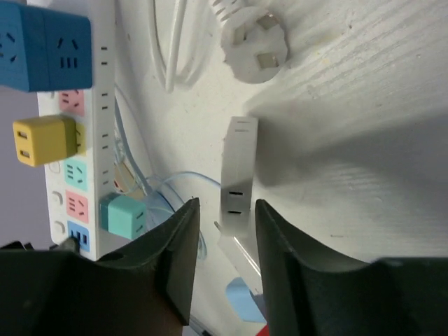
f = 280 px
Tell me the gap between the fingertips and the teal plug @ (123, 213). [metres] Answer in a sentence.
Measured at the fingertips, my distance to the teal plug @ (123, 213) is 0.179 m.

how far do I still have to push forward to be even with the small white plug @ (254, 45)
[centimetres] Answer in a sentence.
Projected onto the approach axis, the distance from the fingertips to the small white plug @ (254, 45) comes to 5.0 cm.

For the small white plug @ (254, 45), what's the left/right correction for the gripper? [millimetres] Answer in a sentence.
Measured left/right from the fingertips, the small white plug @ (254, 45) sits 13 mm to the right.

